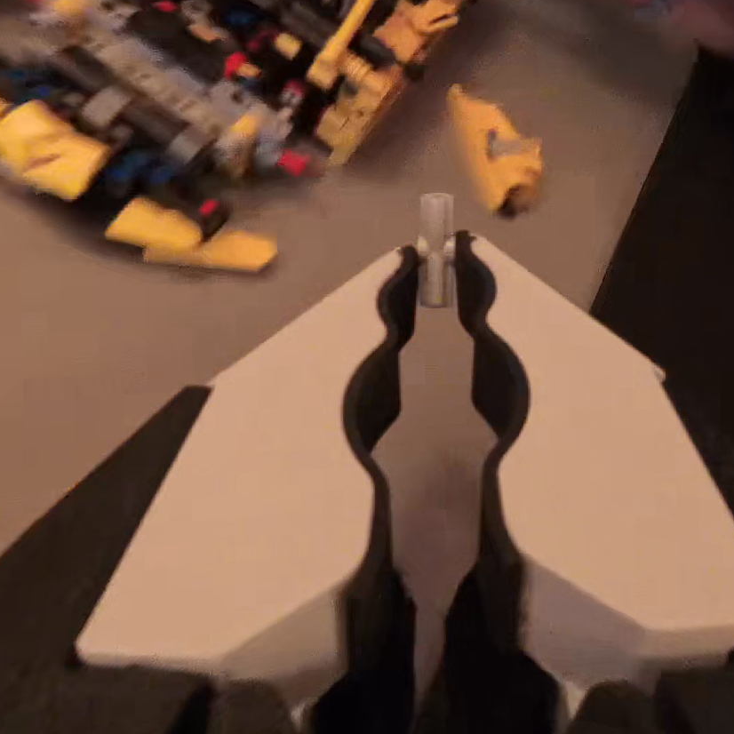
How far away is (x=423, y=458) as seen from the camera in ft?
0.774

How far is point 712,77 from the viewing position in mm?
406

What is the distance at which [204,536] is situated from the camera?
78 mm

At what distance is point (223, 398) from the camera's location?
0.096 meters

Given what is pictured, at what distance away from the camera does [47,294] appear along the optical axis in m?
0.214

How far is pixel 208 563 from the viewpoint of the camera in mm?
75

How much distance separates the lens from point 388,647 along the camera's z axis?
0.206 m

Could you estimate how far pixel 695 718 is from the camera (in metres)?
0.059
